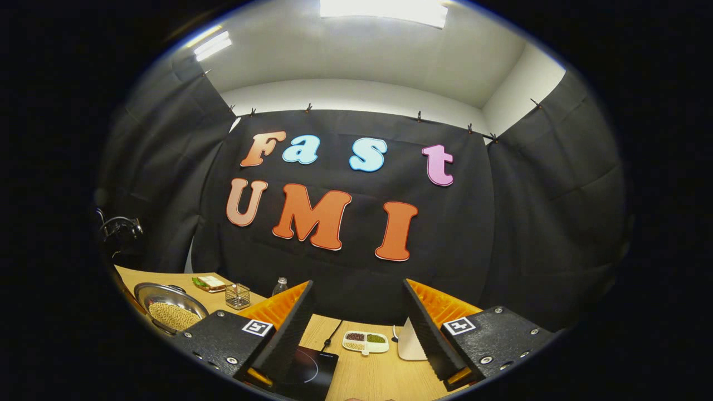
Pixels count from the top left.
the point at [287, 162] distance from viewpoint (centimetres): 92.0
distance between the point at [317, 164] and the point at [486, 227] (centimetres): 96.9
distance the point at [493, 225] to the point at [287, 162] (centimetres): 119.7
